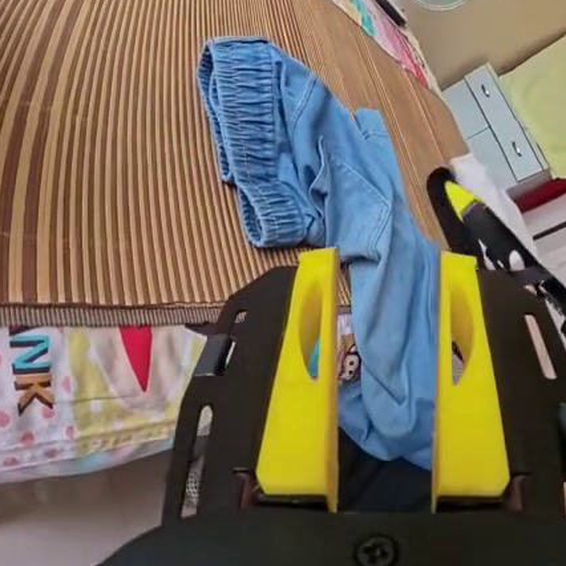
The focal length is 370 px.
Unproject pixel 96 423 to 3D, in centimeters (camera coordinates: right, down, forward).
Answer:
(-11.9, 8.4, 21.6)

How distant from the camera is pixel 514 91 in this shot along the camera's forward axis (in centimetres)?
185.1

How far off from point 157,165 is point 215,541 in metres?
0.280

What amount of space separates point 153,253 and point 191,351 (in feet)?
0.234

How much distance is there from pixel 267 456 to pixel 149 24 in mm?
410

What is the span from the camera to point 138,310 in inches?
9.31

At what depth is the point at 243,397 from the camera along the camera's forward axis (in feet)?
0.268

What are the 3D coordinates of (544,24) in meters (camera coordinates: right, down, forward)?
(1.473, -1.594, 1.541)

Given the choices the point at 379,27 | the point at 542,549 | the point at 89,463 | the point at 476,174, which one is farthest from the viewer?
the point at 379,27

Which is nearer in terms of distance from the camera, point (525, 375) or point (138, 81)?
point (525, 375)

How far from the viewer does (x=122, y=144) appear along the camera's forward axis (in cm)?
26.8

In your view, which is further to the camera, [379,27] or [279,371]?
[379,27]

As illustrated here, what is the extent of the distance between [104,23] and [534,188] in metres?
2.282

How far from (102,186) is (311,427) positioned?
23.7 centimetres

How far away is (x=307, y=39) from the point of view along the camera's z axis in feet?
1.932

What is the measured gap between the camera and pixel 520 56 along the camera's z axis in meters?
1.807

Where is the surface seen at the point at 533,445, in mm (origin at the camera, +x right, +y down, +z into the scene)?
(46, 33, 58)

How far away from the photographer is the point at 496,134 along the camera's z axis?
1830mm

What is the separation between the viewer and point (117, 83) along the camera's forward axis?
0.279m

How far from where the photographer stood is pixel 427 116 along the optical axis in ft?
3.200

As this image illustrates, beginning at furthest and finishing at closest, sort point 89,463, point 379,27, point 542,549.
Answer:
point 379,27 → point 89,463 → point 542,549

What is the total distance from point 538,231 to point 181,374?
2.505 metres

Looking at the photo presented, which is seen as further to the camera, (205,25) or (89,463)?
(205,25)
